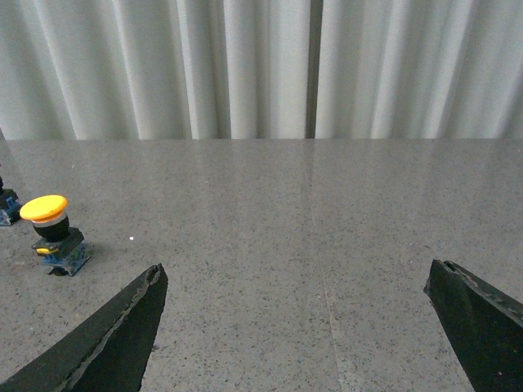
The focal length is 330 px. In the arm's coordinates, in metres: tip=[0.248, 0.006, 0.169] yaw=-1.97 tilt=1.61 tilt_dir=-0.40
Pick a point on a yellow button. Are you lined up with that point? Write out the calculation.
Yellow button: pixel (44, 208)
Where the gripper would land if it went straight down: below the image
Gap right in the image: about -0.214 m
Gap up in the image: about 0.183 m
Image right, in the arm's axes = (cos(yaw), sin(yaw)) = (cos(-1.97), sin(-1.97)) = (-0.389, -0.921)
Image up, in the arm's axes = (-sin(yaw), cos(yaw)) = (0.921, -0.389)
Move = gap right * image right + gap up * image up = -0.214 * (-0.389, -0.921) + 0.183 * (0.921, -0.389) = (0.252, 0.126) m
Goal = tip + move = (0.248, 0.006) + (0.252, 0.126) = (0.500, 0.132) m
Length of the move = sqrt(0.252^2 + 0.126^2) = 0.282 m
Lined up (within 0.02 m)? 0.282 >= 0.02, so no
